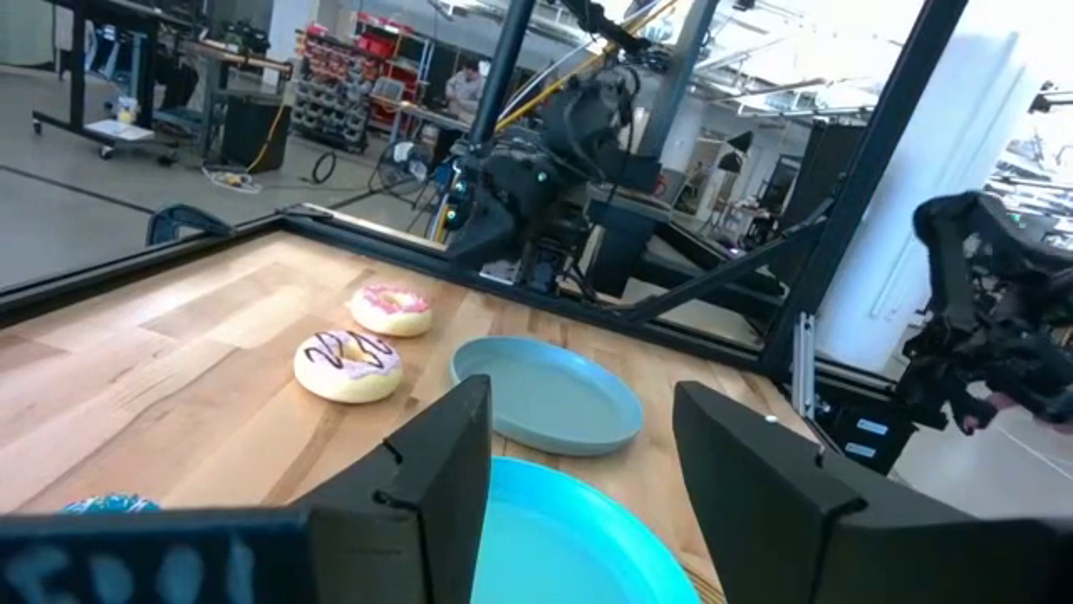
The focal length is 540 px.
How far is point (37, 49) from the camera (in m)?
3.744
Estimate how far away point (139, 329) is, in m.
0.418
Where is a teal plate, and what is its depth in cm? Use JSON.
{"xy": [567, 410], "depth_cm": 50.0}
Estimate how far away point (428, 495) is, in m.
0.062
